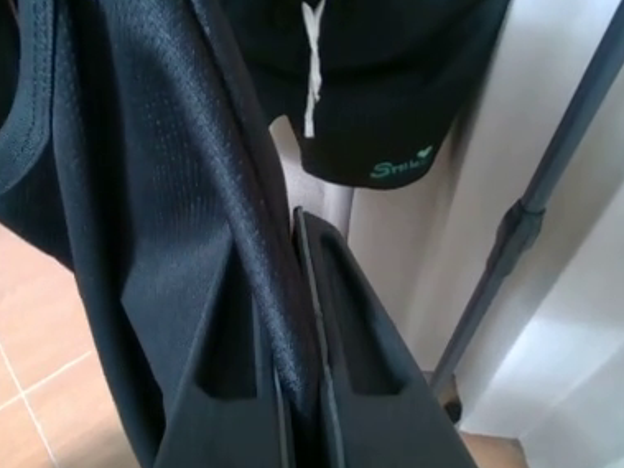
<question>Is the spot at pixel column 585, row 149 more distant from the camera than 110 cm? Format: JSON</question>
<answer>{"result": false}</answer>
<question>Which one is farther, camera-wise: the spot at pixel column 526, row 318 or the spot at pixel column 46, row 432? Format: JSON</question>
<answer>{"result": "spot at pixel column 46, row 432"}</answer>
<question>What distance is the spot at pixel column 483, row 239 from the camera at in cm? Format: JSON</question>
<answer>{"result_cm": 87.0}</answer>
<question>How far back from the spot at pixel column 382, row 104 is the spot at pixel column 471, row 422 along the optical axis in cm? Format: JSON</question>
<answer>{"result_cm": 40.2}</answer>
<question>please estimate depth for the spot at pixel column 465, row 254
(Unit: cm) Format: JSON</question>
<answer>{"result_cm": 91.2}</answer>
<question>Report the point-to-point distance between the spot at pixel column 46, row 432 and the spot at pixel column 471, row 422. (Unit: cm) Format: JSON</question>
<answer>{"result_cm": 89.4}</answer>
